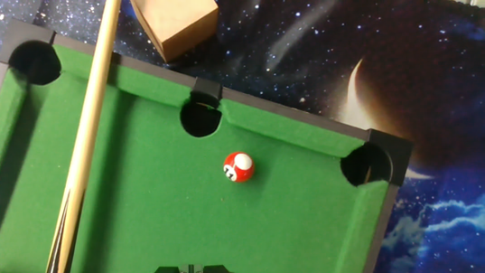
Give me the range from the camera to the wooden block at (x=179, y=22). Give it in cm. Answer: About 34.6 centimeters
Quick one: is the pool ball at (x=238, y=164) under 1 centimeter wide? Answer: No
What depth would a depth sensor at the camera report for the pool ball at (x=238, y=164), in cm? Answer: About 32.2 centimeters
